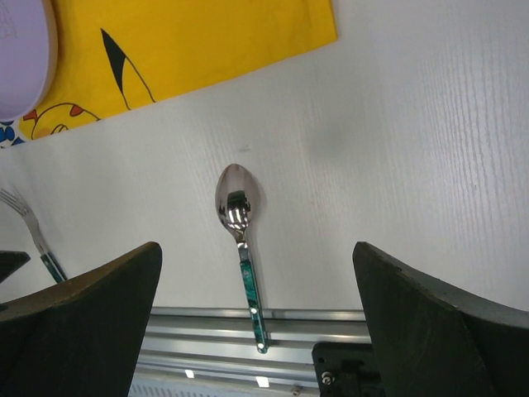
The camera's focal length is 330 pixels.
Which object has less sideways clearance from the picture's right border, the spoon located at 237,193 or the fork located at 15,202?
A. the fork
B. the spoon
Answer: B. the spoon
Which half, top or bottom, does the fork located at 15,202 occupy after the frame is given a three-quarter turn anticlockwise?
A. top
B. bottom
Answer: A. top
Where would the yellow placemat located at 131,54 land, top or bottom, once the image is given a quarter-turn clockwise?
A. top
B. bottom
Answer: A. top
